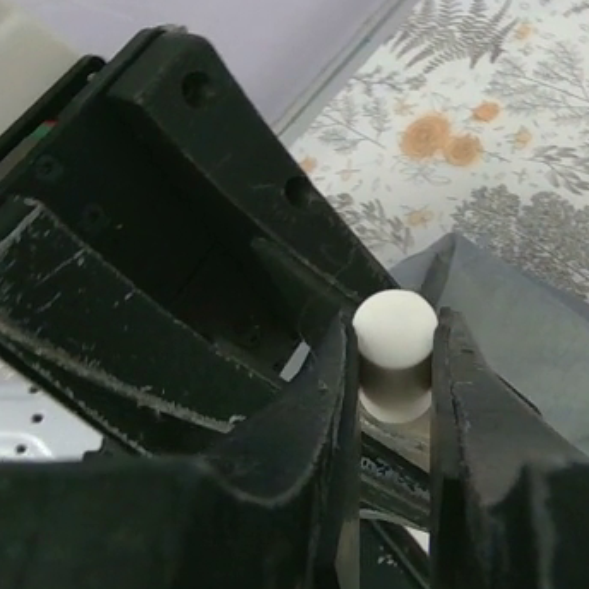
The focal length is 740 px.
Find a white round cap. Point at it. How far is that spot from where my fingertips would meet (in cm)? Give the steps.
Where the fingertips would meet: at (396, 329), depth ≈ 14.9 cm
White round cap: at (396, 322), depth ≈ 13.2 cm
Ahead = object depth - fingertip depth = 13.2 - 14.9 = -1.7 cm
Right of the fingertips ≈ 0.0 cm
Down from the fingertips ≈ -0.3 cm
Total distance = sqrt(ahead^2 + right^2 + down^2) = sqrt((-1.7)^2 + 0.0^2 + (-0.3)^2) = 1.7 cm
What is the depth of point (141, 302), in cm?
14.5
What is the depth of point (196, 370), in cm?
15.0
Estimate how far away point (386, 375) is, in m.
0.132
